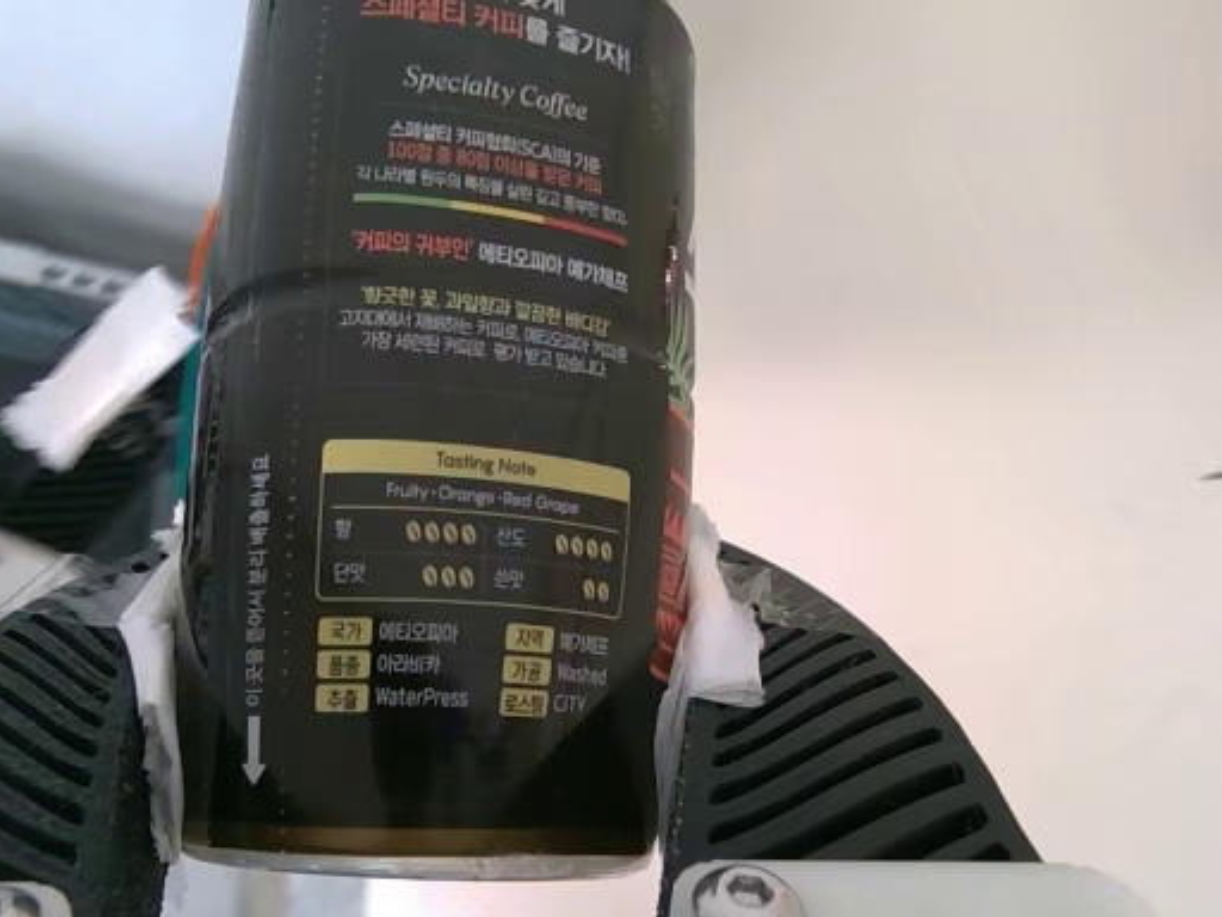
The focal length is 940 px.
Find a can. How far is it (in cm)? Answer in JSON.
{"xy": [433, 550], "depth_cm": 9.1}
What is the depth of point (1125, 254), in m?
0.23
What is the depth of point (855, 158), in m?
0.30
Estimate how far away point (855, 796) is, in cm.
7.8
